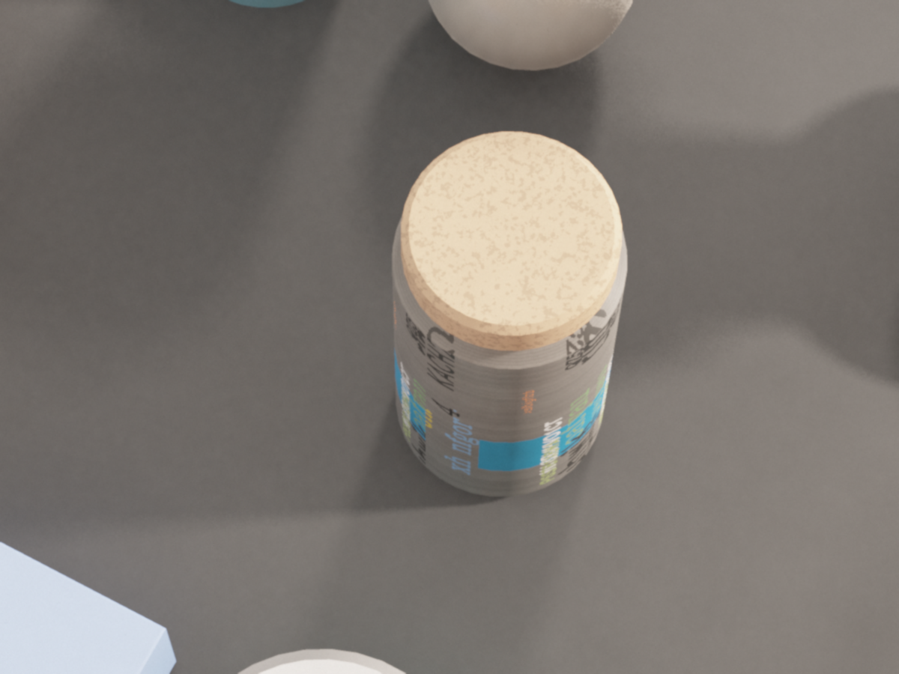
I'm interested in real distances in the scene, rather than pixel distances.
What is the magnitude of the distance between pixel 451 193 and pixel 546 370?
0.173ft

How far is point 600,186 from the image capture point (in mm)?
764

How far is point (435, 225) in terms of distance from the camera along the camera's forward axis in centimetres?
76.0

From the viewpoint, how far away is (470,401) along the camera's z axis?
0.795 metres

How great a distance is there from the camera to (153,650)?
32.32 inches

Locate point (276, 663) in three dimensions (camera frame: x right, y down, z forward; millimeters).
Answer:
(-48, 91, 822)

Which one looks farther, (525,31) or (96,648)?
(525,31)

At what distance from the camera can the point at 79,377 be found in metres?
0.887

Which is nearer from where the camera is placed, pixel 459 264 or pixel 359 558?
pixel 459 264

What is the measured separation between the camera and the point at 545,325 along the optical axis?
751 mm

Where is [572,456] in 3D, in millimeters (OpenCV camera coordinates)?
(36, 35, 859)

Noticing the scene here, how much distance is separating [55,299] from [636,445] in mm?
181

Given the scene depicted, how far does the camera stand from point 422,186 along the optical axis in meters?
0.764

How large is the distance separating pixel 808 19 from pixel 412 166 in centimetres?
13.4

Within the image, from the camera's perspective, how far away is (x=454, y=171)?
2.510 ft

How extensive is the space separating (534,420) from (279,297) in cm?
12.1
